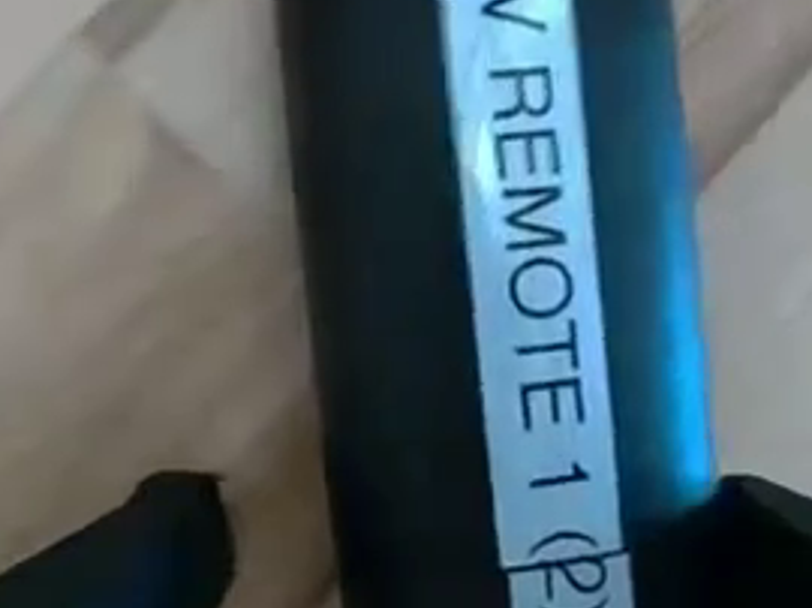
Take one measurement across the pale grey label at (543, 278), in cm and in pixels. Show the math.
Actual size ≈ 1.0 cm
Edges: (474, 287), (596, 273)
Size in pixels = √((596 − 474)² + (287 − 273)²) = 123 px
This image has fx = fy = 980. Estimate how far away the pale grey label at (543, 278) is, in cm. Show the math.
Distance from the camera = focal length × actual size / size in pixels = 980 × 1.0 / 123 = 8.0 cm
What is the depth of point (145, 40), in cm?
8.4
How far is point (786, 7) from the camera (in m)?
0.095
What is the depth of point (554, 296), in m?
0.082
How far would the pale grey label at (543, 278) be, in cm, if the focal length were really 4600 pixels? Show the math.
Distance from the camera = focal length × actual size / size in pixels = 4600 × 1.0 / 123 = 37.4 cm
